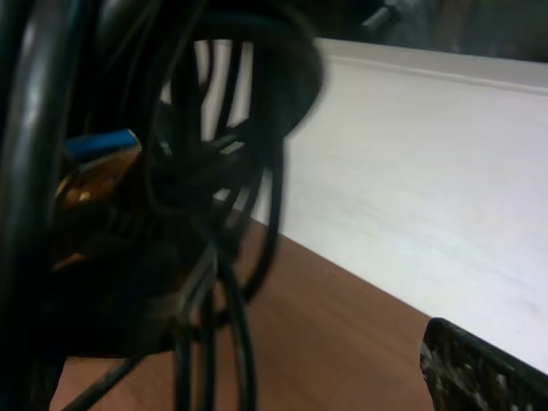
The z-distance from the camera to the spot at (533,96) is 0.451 m.
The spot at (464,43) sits 0.533 m from the camera.
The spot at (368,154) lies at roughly 0.616 m from the camera.
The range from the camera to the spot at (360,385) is 0.501 m.
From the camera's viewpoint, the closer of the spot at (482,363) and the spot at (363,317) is the spot at (482,363).
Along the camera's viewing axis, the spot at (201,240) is 0.116 m out.
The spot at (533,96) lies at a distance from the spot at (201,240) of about 0.486 m.
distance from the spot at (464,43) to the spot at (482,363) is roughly 0.570 m
